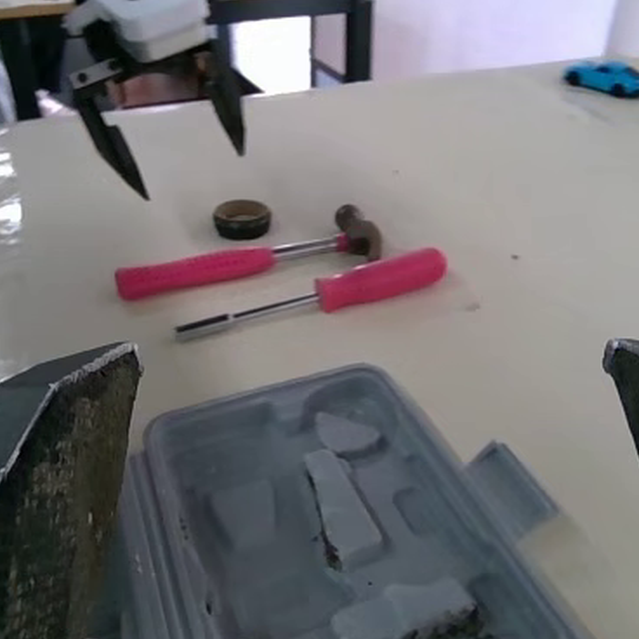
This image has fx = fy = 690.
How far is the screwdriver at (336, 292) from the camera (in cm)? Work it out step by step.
Physical size ≈ 16.7 cm
Endpoints: (176, 337), (445, 262)
Apparent size = √((445 − 176)² + (337 − 262)²) = 279 px
Distance from the camera = focal length × physical size / apparent size = 690 × 16.7 / 279 = 41.3 cm
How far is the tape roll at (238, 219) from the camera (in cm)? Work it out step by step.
Physical size ≈ 3.9 cm
Endpoints: (214, 219), (270, 219)
Apparent size = 270 − 214 = 56 px
Distance from the camera = focal length × physical size / apparent size = 690 × 3.9 / 56 = 48.1 cm
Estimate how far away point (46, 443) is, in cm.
6.8
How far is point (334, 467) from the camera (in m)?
0.29
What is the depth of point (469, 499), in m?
0.27
